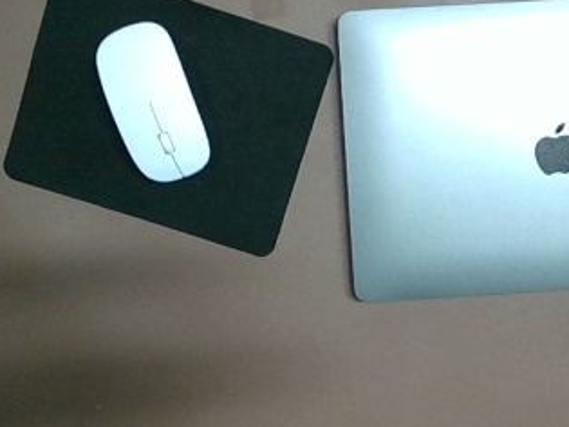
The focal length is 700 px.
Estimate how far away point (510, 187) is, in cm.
51.5
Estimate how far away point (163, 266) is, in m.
0.525
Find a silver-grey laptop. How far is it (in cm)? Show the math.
Location: (541, 145)
Opposite edges: (546, 2), (561, 288)
Size in the image = √((561 - 546)² + (288 - 2)²) = 286 px
Actual size ≈ 20.9 cm
Depth = focal length · actual size / size in the image = 700 · 20.9 / 286 = 51.2 cm
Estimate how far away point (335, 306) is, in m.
0.532
